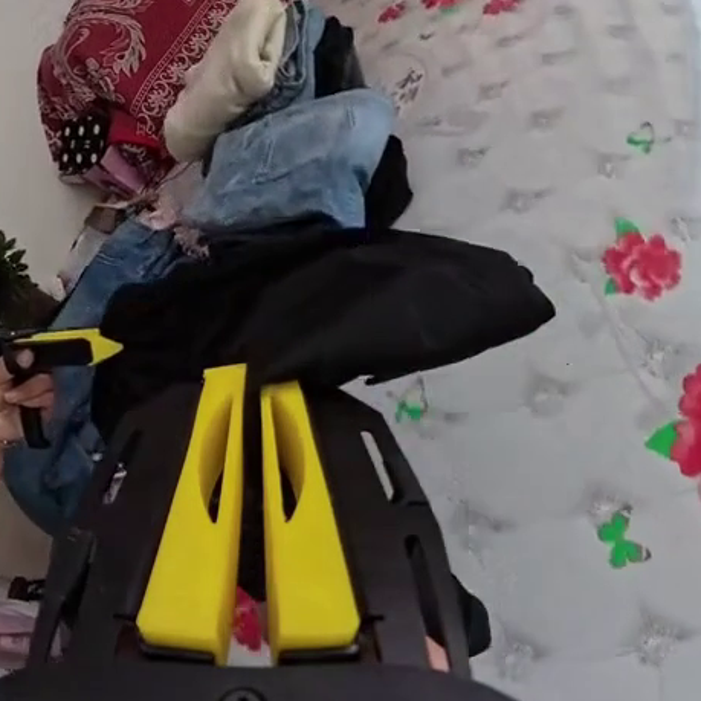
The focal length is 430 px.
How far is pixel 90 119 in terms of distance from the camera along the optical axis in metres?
1.221

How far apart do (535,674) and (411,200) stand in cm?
53.9

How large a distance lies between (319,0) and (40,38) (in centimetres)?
118.6

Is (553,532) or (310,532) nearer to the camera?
(310,532)

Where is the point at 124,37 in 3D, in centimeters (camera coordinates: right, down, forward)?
(-66.1, -106.2, 107.9)

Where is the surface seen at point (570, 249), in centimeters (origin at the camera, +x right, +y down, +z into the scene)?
(22.7, -10.1, 41.7)

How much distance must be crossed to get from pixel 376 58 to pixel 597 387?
2.580 ft

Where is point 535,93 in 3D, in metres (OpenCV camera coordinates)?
(0.270, -0.342, 0.523)

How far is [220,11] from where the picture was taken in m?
1.240

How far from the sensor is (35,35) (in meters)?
1.207

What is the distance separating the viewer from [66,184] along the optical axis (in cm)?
149.8

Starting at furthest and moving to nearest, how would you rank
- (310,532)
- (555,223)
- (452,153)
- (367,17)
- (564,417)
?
1. (367,17)
2. (452,153)
3. (555,223)
4. (564,417)
5. (310,532)

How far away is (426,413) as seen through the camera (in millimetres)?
429

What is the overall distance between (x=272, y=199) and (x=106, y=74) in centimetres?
113.2

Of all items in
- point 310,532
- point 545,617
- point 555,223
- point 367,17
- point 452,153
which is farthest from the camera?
point 367,17

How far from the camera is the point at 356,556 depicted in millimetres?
69

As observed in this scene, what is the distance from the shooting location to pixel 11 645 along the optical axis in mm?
861

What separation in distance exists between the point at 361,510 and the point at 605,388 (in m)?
0.345

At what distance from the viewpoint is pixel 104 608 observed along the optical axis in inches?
2.01

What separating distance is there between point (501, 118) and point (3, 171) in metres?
1.828

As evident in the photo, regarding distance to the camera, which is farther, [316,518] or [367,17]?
[367,17]

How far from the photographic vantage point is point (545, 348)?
391 millimetres
